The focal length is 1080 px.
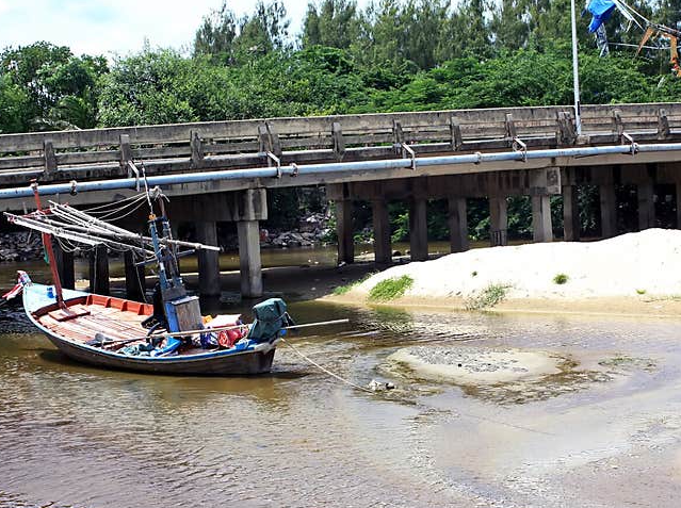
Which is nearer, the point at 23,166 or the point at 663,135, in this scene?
the point at 23,166

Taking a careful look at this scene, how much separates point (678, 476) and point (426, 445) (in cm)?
324

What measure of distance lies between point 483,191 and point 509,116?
2.94m

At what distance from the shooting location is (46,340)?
24677 mm

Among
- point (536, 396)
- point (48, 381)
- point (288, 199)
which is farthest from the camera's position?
point (288, 199)

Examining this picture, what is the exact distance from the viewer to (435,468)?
12725 millimetres

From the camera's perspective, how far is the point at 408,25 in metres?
78.3

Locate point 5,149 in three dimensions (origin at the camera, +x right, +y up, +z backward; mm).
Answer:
(-7826, 2441, -25320)

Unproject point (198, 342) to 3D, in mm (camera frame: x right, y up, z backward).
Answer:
(-2519, -1573, -19158)

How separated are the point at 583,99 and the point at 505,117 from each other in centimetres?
2156

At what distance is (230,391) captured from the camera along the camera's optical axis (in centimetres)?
1791

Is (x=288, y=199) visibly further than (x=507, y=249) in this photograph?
Yes

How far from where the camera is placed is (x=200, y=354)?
18655 mm

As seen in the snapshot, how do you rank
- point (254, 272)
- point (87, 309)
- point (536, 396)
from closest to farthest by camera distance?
point (536, 396), point (87, 309), point (254, 272)

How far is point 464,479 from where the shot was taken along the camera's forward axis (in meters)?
12.2

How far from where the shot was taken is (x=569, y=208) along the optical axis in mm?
38830

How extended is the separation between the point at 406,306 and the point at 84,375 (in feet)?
30.3

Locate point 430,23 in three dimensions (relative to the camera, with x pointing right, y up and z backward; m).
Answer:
(6.45, 16.57, -77.78)

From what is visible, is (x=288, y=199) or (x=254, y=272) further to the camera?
(x=288, y=199)

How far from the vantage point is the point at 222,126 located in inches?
1080

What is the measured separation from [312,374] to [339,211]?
20.0 metres

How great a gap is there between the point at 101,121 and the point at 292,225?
12.7 metres

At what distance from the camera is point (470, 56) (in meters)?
63.1
